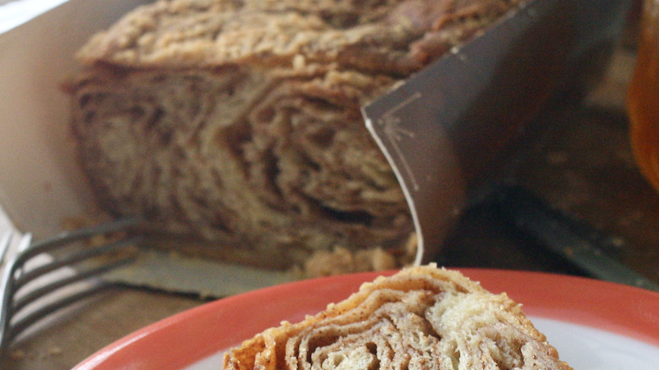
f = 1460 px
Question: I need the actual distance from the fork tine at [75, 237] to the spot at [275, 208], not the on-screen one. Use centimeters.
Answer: About 6.2 centimeters.

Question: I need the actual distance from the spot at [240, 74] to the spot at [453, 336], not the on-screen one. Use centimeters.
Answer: About 14.3 centimeters.

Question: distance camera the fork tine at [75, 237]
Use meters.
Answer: About 0.438 meters.

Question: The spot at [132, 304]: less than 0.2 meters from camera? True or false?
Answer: False.

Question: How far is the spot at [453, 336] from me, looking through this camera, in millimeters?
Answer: About 321 millimeters.

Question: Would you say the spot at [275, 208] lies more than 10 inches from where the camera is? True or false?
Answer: True.

